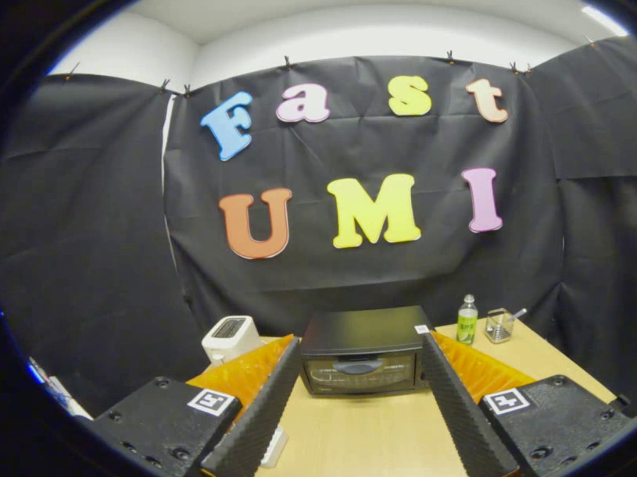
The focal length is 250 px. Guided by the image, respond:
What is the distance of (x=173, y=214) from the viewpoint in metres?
0.971

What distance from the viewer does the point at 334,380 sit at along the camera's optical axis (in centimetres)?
51.1

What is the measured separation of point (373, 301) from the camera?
97.1 centimetres

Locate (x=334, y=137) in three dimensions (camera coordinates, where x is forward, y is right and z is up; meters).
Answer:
(0.926, 0.048, 0.458)

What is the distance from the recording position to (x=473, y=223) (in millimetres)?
868

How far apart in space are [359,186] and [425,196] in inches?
10.31

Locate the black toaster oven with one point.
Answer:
[363,350]

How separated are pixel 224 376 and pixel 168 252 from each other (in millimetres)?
1114

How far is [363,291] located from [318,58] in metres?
1.237

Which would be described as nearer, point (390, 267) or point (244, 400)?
point (244, 400)

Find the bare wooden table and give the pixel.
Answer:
(357, 447)

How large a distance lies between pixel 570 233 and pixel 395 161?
0.913m

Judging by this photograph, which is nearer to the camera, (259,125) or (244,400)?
(244,400)

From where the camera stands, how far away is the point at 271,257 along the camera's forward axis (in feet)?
3.281

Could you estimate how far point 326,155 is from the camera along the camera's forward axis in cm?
93.9

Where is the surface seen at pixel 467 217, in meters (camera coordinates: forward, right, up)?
(0.873, 0.588, 0.099)

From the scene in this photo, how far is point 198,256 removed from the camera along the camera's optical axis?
3.229 feet

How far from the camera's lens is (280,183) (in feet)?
3.186
